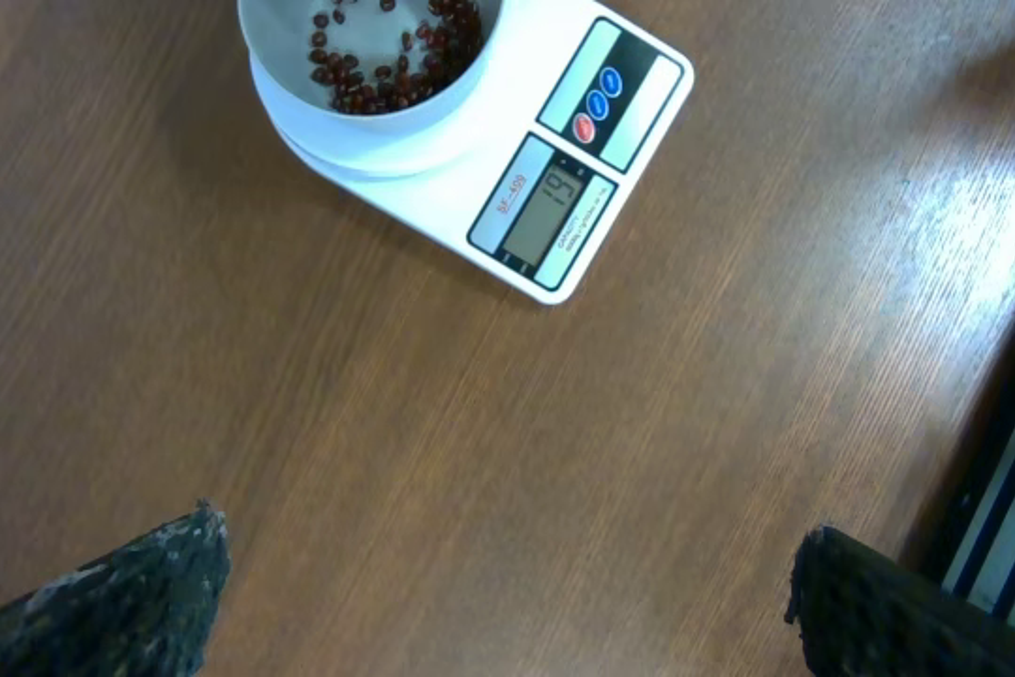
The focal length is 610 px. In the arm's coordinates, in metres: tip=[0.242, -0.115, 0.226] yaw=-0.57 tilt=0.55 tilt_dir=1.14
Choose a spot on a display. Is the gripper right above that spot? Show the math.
Display: at (549, 205)
Spot straight below the gripper: (555, 442)
Error right in the image ≈ -0.002 m
Error up in the image ≈ 0.124 m
Image right, in the arm's axes = (cos(yaw), sin(yaw)) = (cos(-0.57), sin(-0.57)) = (0.842, -0.540)
Image up, in the arm's axes = (-sin(yaw), cos(yaw)) = (0.540, 0.842)
Move = error right · image right + error up · image up = -0.002 · (0.842, -0.540) + 0.124 · (0.540, 0.842) = (0.065, 0.105) m
Target = tip + move = (0.242, -0.115) + (0.065, 0.105) = (0.307, -0.010) m
Distance to move = √(0.065² + 0.105²) = 0.123 m
Lined up (within 0.02 m)? 0.123 ≥ 0.02, so no
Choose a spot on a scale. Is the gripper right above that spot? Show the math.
Scale: at (508, 179)
Spot straight below the gripper: (555, 442)
Error right in the image ≈ -0.024 m
Error up in the image ≈ 0.138 m
Image right, in the arm's axes = (cos(yaw), sin(yaw)) = (cos(-0.57), sin(-0.57)) = (0.842, -0.540)
Image up, in the arm's axes = (-sin(yaw), cos(yaw)) = (0.540, 0.842)
Move = error right · image right + error up · image up = -0.024 · (0.842, -0.540) + 0.138 · (0.540, 0.842) = (0.054, 0.129) m
Target = tip + move = (0.242, -0.115) + (0.054, 0.129) = (0.296, 0.014) m
Distance to move = √(0.054² + 0.129²) = 0.140 m
Lined up (within 0.02 m)? 0.140 ≥ 0.02, so no
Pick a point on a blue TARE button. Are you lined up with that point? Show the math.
Blue TARE button: at (613, 81)
Spot straight below the gripper: (555, 442)
Error right in the image ≈ 0.031 m
Error up in the image ≈ 0.192 m
Image right, in the arm's axes = (cos(yaw), sin(yaw)) = (cos(-0.57), sin(-0.57)) = (0.842, -0.540)
Image up, in the arm's axes = (-sin(yaw), cos(yaw)) = (0.540, 0.842)
Move = error right · image right + error up · image up = 0.031 · (0.842, -0.540) + 0.192 · (0.540, 0.842) = (0.130, 0.145) m
Target = tip + move = (0.242, -0.115) + (0.130, 0.145) = (0.372, 0.030) m
Distance to move = √(0.130² + 0.145²) = 0.195 m
Lined up (within 0.02 m)? 0.195 ≥ 0.02, so no
